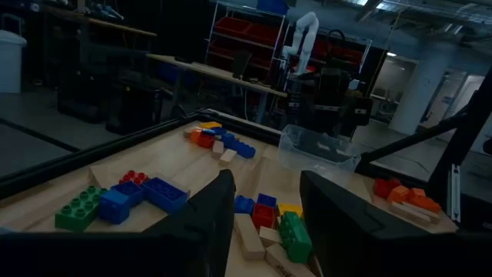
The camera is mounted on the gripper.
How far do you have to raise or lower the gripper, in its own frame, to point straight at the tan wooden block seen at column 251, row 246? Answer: down 182 millimetres
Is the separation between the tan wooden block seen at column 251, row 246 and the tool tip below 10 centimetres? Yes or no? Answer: no
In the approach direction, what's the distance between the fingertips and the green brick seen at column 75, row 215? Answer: approximately 143 millimetres
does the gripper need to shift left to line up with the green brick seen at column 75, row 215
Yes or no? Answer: yes
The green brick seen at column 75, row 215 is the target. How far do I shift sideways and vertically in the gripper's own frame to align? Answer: left 212 millimetres, then down 125 millimetres
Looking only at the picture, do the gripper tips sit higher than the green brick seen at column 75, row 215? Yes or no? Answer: yes
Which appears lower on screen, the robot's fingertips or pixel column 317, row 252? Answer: pixel column 317, row 252
